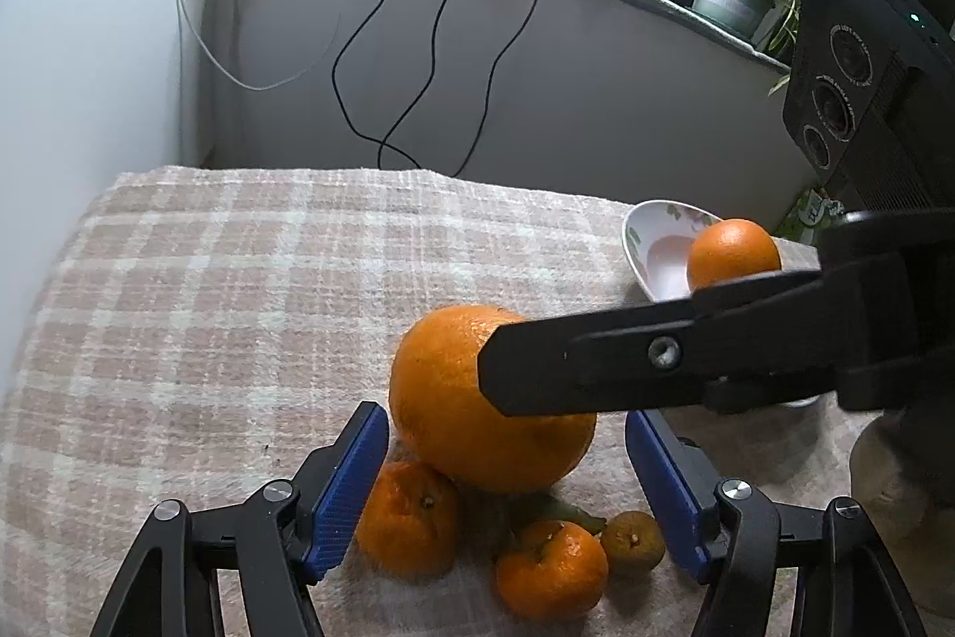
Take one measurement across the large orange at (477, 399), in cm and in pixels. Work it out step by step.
Physical size ≈ 6.4 cm
Edge pixels: (419, 321), (544, 488)
Size in pixels = √((544 − 419)² + (488 − 321)²) = 209 px
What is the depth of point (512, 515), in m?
0.143
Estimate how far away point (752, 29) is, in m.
0.521
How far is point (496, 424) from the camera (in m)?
0.108
